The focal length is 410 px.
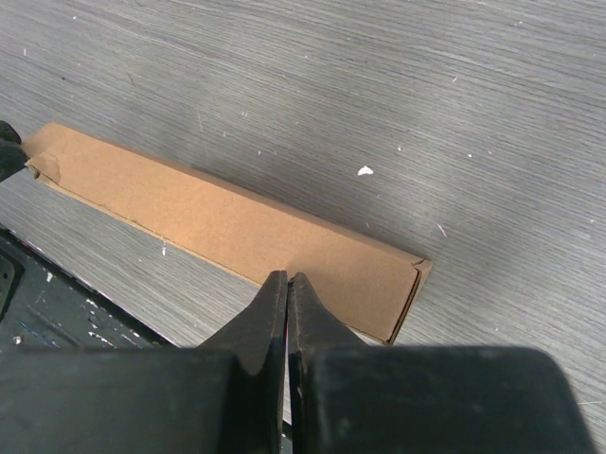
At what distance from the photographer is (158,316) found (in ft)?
1.119

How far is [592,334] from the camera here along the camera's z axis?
0.790 ft

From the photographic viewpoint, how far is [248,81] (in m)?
0.318

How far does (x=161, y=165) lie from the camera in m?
0.188

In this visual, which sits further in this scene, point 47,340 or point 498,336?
point 47,340

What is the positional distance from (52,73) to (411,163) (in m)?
0.349

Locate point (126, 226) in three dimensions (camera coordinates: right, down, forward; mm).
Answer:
(-155, 0, 354)

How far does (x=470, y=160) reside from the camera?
26.5 cm

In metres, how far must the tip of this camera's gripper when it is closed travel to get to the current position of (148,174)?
0.087

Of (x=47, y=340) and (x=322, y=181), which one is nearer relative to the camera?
(x=322, y=181)

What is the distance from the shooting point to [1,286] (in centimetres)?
39.2

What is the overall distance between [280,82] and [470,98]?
0.134 m

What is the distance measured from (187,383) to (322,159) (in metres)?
0.273

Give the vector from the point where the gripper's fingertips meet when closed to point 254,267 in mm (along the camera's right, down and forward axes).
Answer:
(-13, -4, 10)

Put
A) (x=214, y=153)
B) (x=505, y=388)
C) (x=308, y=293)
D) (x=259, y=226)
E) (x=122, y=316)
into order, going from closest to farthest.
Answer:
(x=505, y=388), (x=308, y=293), (x=259, y=226), (x=214, y=153), (x=122, y=316)

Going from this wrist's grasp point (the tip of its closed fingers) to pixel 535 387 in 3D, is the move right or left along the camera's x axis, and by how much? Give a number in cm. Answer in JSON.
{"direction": "right", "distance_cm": 2.4}

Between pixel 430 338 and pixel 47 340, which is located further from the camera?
pixel 47 340

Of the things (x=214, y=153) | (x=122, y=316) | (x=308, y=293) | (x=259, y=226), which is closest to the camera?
(x=308, y=293)

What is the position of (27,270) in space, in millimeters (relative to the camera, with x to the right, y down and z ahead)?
(-269, 42, 391)

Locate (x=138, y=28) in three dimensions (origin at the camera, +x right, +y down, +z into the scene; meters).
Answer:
(-0.144, -0.173, 0.354)

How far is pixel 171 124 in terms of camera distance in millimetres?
340

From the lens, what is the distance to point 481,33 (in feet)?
0.866

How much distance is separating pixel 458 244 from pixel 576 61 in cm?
12.9

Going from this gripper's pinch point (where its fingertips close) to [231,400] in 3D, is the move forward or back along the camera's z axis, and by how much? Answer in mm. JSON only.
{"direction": "back", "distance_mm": 110}

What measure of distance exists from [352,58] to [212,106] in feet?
0.380

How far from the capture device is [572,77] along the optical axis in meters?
0.247

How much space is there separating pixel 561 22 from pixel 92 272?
40.3 cm
